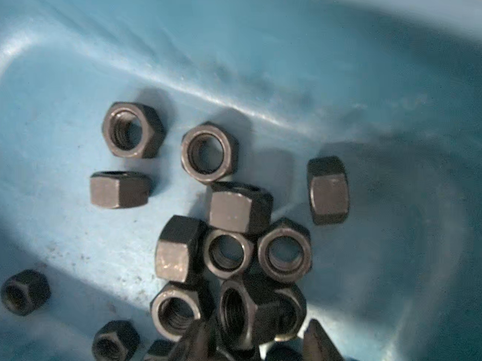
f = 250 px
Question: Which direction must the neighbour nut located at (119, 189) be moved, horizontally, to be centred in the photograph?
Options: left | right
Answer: right

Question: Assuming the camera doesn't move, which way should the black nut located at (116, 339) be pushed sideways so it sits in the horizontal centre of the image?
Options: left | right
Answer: right

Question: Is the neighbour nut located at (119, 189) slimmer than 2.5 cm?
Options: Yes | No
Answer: Yes

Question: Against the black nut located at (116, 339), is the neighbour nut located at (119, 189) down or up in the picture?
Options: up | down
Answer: up

